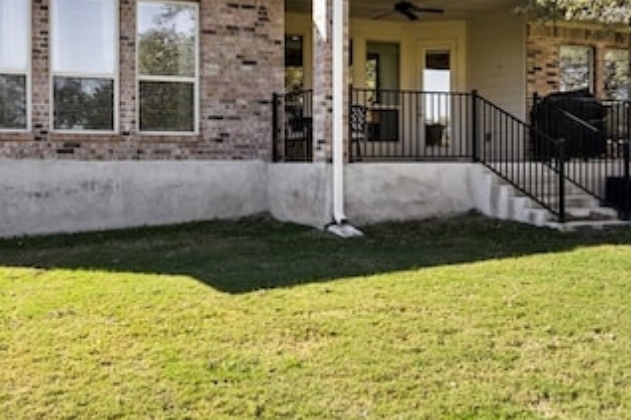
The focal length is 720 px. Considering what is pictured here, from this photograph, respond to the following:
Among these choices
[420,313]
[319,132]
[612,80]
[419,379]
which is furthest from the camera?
[612,80]

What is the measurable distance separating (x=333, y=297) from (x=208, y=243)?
8.48ft

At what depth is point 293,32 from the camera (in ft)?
39.0

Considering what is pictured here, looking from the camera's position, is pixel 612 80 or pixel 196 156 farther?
pixel 612 80

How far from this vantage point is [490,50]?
41.0 ft

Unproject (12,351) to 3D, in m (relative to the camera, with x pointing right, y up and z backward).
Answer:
(-1.92, -0.90, -4.49)

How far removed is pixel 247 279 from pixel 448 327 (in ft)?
6.26

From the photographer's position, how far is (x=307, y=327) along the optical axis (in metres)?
4.98

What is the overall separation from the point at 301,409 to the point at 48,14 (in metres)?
6.70

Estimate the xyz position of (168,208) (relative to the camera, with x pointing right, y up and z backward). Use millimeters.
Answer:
(-1941, 31, -9305)

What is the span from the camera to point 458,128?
12721 millimetres

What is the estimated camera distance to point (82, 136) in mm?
8864

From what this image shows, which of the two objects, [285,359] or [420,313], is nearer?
[285,359]

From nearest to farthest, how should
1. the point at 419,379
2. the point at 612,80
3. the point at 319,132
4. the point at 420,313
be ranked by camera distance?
the point at 419,379 < the point at 420,313 < the point at 319,132 < the point at 612,80

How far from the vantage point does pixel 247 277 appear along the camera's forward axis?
247 inches

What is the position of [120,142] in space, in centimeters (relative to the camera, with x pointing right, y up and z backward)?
(-253, 88, -907)

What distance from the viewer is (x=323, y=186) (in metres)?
8.63

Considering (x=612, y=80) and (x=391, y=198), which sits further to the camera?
(x=612, y=80)

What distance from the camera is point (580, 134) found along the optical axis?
1094 cm

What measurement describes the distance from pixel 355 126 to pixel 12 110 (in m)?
4.62

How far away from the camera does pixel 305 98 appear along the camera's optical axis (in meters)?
11.0

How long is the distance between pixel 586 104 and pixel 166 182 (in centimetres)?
692

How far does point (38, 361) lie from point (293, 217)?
205 inches
